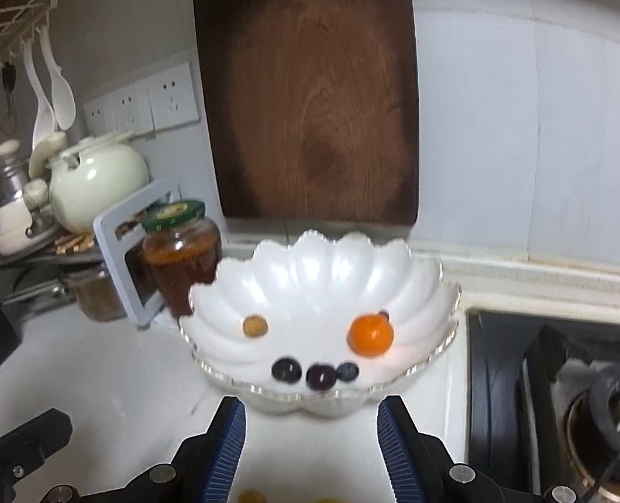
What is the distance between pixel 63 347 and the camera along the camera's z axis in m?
0.434

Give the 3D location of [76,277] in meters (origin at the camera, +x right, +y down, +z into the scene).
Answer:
(-0.327, 0.025, 0.431)

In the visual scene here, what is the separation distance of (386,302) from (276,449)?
8.80 inches

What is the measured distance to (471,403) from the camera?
0.285m

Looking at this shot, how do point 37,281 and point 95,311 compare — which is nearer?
point 95,311

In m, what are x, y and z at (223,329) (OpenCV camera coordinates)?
(-0.097, 0.085, 0.389)

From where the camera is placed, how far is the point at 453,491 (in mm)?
60

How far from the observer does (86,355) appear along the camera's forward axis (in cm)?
41.2

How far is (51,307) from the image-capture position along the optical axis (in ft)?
1.807

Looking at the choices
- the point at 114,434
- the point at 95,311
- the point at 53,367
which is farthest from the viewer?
the point at 95,311

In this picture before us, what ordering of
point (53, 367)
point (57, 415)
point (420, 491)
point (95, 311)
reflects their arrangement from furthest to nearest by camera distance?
point (95, 311), point (53, 367), point (57, 415), point (420, 491)

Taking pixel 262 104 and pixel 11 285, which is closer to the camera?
pixel 262 104

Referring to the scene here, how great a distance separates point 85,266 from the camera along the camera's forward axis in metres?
0.430

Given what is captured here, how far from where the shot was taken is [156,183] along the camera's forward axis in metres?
0.479

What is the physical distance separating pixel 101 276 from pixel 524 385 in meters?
0.521

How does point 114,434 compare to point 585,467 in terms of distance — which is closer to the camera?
point 585,467

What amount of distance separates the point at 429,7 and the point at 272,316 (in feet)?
1.365

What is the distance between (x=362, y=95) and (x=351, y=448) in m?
0.355

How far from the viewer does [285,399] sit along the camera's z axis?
245 mm

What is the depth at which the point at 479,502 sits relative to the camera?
0.054 meters

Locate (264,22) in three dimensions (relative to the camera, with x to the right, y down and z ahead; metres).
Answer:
(-0.053, -0.277, 0.367)

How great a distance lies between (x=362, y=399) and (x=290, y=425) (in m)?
0.083

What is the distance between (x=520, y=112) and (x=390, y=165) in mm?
173
